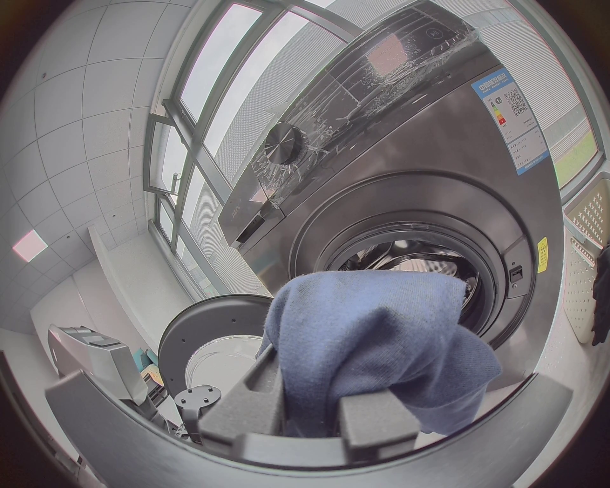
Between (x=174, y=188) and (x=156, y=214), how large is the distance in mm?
1761

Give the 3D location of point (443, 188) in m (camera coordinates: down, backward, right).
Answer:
(-0.062, -0.148, 0.157)

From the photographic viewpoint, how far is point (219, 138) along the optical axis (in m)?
1.248

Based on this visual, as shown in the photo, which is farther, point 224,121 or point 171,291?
point 171,291

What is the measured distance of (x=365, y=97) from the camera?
134mm

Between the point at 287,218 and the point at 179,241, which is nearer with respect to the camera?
the point at 287,218

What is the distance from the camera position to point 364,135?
0.526 ft

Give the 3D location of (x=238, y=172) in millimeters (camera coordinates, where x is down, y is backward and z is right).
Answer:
(-617, -1317, -589)

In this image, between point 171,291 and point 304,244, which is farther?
point 171,291

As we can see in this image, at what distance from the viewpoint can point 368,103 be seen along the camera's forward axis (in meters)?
0.136

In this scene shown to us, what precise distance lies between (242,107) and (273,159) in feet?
4.304

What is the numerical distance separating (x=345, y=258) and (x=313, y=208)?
0.310 feet

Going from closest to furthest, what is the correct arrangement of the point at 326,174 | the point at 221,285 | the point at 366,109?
the point at 366,109 → the point at 326,174 → the point at 221,285

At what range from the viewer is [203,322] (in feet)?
0.939

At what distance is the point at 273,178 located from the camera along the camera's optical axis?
0.245m

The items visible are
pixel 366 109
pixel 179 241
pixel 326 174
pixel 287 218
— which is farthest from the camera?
pixel 179 241

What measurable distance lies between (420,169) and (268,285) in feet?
1.293

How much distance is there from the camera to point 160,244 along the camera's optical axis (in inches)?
116.28

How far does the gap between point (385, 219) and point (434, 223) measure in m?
0.064

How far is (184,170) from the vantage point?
166.2cm

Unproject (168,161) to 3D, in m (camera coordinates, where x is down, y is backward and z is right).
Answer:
(-1.193, -1.802, -1.985)

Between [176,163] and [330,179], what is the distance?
248.4 centimetres

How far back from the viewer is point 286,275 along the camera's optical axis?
35.5 cm
